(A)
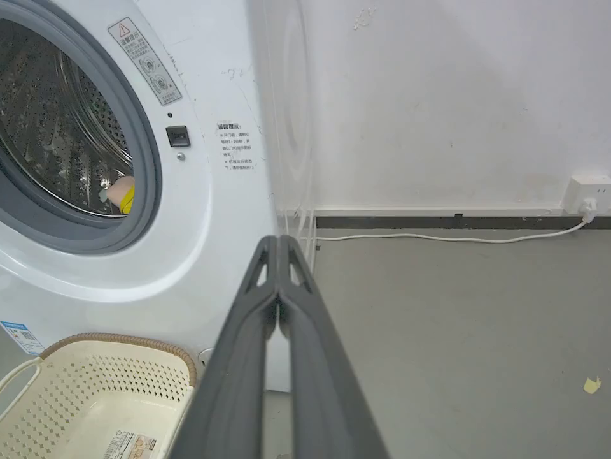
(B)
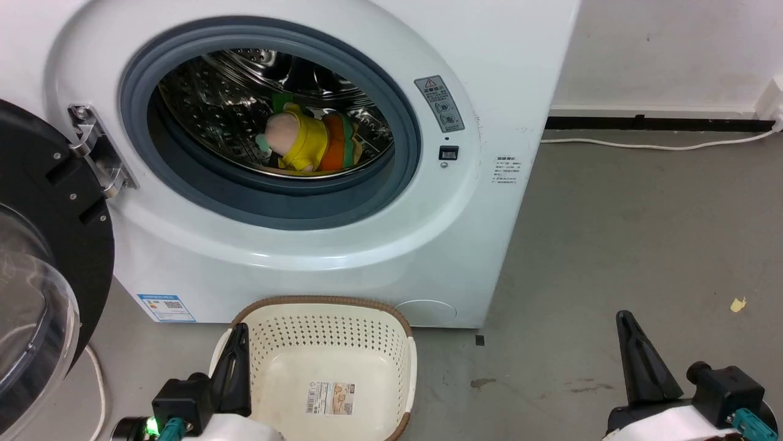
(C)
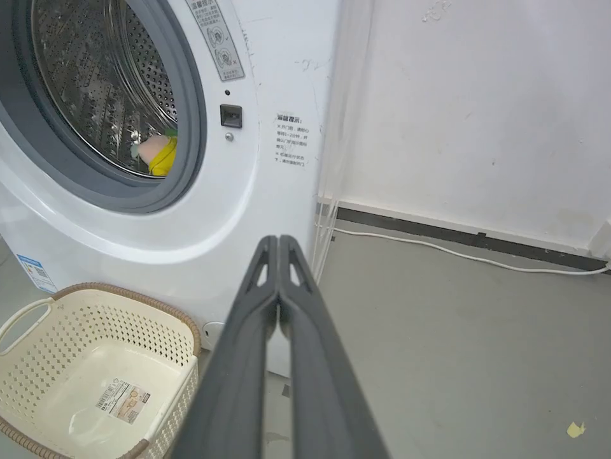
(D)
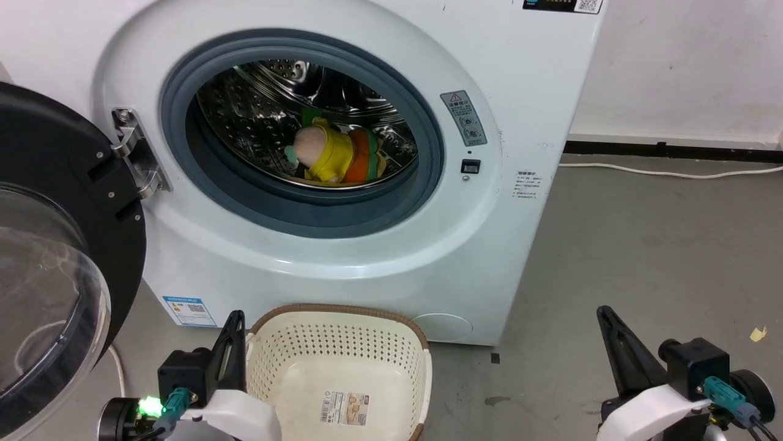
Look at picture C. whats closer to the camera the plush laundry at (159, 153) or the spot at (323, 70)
spot at (323, 70)
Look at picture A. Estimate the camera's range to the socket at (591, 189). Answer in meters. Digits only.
0.821
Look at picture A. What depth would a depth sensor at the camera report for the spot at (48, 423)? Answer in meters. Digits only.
0.470
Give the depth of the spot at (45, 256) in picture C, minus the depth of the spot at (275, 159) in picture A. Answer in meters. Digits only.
0.208
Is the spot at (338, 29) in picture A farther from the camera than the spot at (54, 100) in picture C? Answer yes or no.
Yes
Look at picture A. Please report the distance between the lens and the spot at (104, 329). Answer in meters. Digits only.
0.511
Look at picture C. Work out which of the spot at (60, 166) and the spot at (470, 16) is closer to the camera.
spot at (60, 166)
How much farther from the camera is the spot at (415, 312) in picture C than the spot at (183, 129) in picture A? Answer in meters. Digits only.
0.426
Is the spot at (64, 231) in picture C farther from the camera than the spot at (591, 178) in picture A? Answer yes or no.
No
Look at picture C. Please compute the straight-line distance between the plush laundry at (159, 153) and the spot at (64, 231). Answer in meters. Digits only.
0.219
